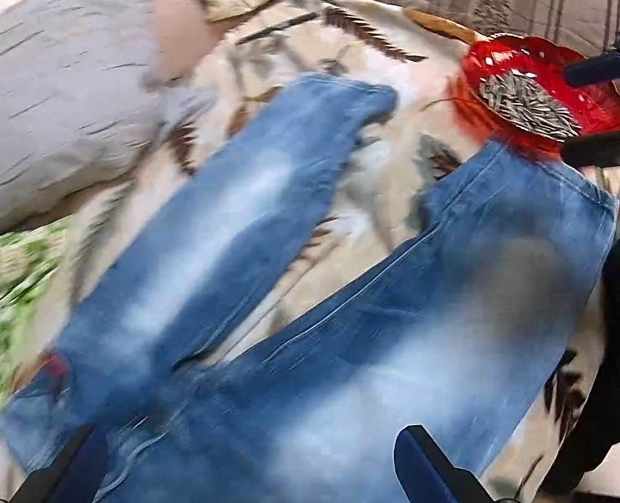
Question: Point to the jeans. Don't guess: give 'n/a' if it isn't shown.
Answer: <313, 368>

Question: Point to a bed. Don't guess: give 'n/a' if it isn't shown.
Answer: <384, 46>

